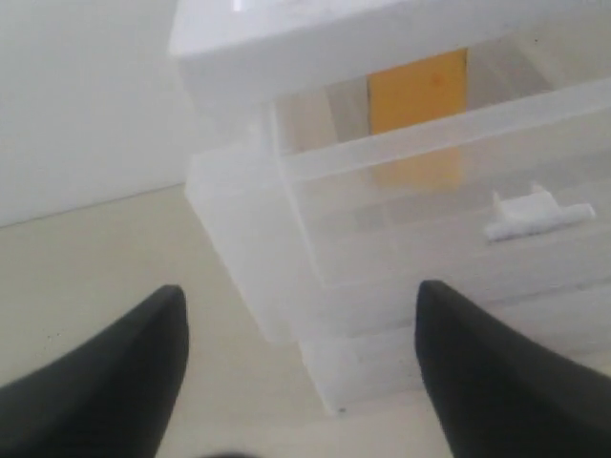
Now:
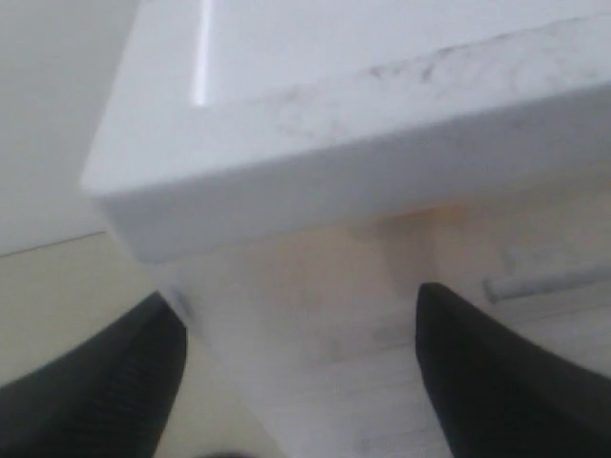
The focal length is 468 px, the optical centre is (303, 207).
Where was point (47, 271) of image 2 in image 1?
[74, 227]
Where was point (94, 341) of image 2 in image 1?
on the gripper
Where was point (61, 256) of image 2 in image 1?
[87, 214]
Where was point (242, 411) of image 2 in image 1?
[248, 329]
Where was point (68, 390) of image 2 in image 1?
on the gripper
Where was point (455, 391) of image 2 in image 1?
on the gripper
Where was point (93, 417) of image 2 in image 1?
on the gripper
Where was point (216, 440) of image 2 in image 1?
[226, 351]
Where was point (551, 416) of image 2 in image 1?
on the gripper
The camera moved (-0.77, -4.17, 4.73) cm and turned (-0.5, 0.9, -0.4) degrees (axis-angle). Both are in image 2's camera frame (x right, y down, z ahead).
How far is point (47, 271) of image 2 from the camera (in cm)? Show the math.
Same point in image 1: (74, 227)
Lens distortion: small
Corrected for the turn = (74, 227) rotated by (0.5, -0.9, 0.4) degrees = (65, 221)
Parallax in y = 221 - 271 = -50 px
Pixels from centre = 221 - 207 = 14 px
Depth = (focal length * move down - pixels from centre * move ahead) / parallax = (468 * (-4.17) - 14 * 4.73) / (-50) = (-1951.56 - 66.22) / (-50) = -2017.78 / (-50) = 40.4 cm
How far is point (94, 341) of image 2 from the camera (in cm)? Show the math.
Same point in image 1: it moves with the camera, so can't triangulate
Depth by eye ≈ 8.4 cm
